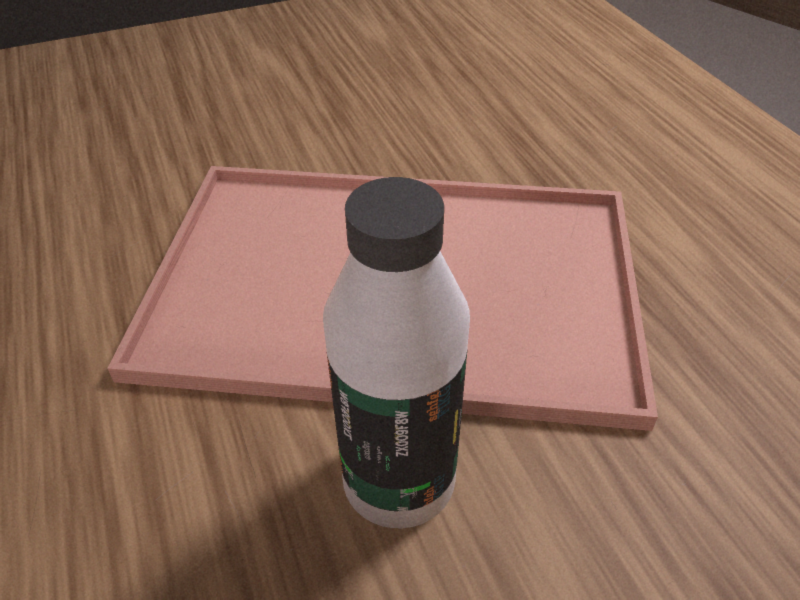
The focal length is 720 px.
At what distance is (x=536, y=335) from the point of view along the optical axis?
380 millimetres

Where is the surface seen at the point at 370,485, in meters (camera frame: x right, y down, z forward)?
(-0.012, 0.074, 0.287)

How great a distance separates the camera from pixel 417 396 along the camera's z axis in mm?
243

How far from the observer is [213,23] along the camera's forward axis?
652mm

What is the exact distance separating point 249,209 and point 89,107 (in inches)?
7.61

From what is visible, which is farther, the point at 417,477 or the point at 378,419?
the point at 417,477

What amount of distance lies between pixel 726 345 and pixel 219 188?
0.321 metres

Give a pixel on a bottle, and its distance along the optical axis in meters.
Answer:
(397, 355), 0.229 meters

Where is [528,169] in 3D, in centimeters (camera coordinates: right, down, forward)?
(8.8, -8.9, 49.0)

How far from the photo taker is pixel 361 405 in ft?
0.819

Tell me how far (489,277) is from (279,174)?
0.159 metres

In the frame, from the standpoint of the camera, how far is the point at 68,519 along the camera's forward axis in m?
0.312

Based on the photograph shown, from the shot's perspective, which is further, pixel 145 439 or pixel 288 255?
pixel 288 255

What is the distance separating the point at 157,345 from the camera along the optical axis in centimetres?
37.8

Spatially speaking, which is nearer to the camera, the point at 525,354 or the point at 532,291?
the point at 525,354

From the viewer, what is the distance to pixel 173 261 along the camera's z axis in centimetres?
41.7

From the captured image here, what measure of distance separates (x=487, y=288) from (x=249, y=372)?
0.139m

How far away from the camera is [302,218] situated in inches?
17.73
